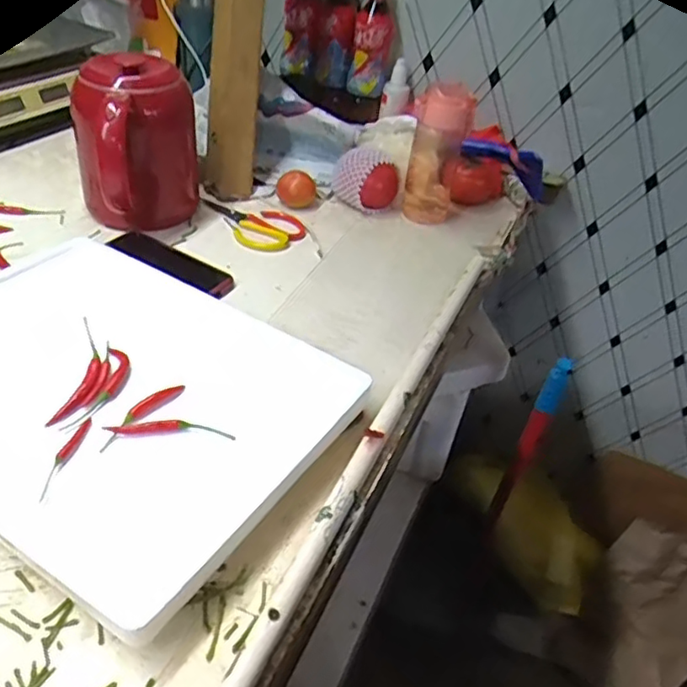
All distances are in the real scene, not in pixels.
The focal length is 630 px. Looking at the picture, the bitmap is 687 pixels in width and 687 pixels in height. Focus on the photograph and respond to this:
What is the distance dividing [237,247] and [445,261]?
0.907 ft

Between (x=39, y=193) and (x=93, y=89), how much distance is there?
239 mm

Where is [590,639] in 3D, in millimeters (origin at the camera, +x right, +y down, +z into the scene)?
(518, 620, 1318)

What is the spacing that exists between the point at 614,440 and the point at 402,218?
753mm

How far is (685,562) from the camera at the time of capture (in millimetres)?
1364

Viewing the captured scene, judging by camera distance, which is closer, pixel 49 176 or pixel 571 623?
pixel 49 176

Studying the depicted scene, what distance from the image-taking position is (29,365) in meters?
0.561

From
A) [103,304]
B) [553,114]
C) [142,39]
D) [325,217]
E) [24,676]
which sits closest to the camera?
[24,676]

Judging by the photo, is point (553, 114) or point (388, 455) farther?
point (553, 114)

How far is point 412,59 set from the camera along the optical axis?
1052 mm

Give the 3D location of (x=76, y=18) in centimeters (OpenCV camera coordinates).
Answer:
(-54.7, -66.4, 128.5)

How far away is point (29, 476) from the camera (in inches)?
18.81

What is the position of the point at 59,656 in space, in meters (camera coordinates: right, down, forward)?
(-0.186, 0.204, 0.410)

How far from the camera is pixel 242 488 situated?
0.489 meters

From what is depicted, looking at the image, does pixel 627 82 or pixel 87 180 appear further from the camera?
pixel 627 82

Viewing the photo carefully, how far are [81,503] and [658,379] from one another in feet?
3.782

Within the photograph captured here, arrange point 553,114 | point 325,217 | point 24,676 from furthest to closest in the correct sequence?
point 553,114
point 325,217
point 24,676

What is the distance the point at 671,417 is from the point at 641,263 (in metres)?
0.346

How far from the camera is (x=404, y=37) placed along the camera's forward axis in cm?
104.2

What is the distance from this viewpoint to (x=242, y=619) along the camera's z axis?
1.442 ft

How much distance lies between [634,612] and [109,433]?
53.33 inches

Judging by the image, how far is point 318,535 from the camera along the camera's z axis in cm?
47.5

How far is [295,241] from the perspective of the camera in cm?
85.3
